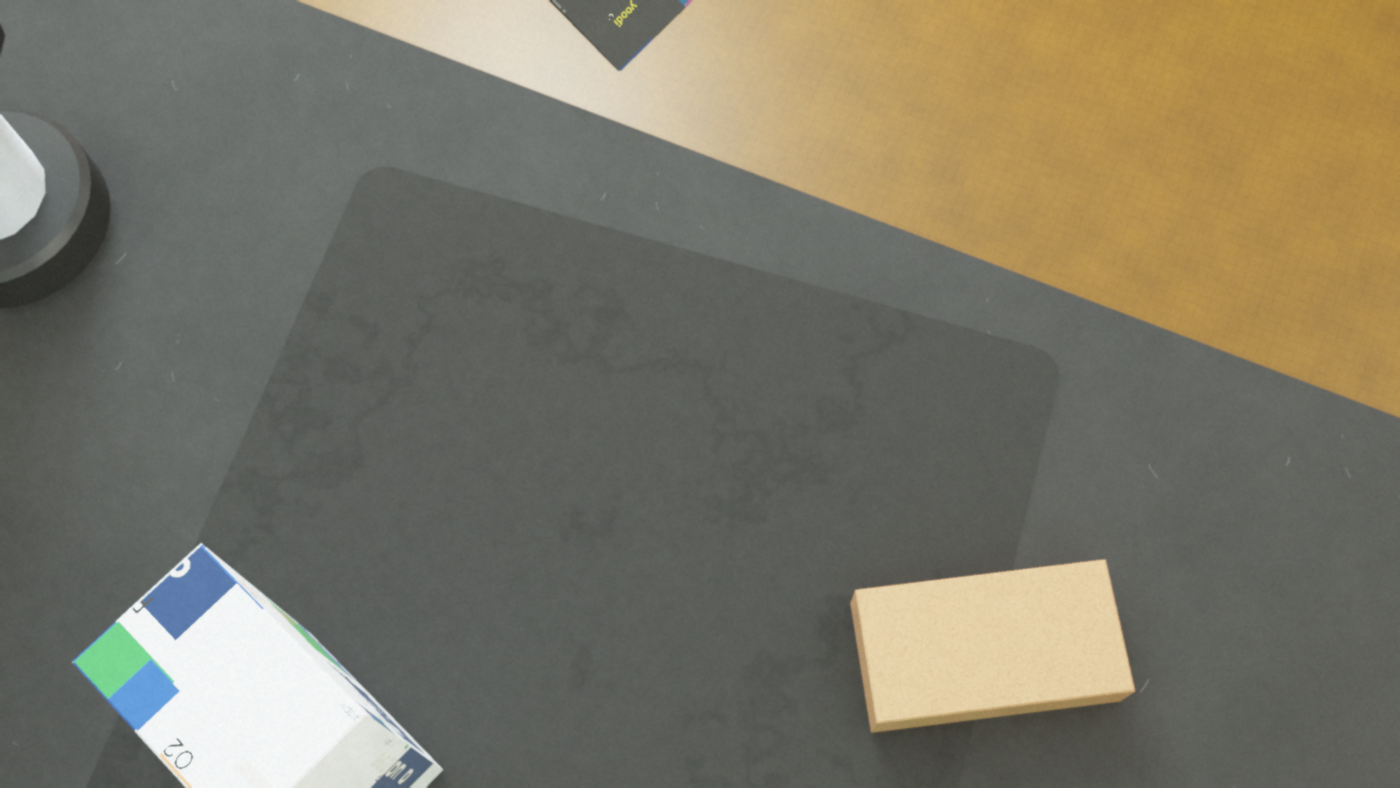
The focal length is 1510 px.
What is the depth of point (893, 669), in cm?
68.3
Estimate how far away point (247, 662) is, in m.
0.552
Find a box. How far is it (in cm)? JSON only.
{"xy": [990, 646], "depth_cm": 68.6}
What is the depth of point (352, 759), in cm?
57.1
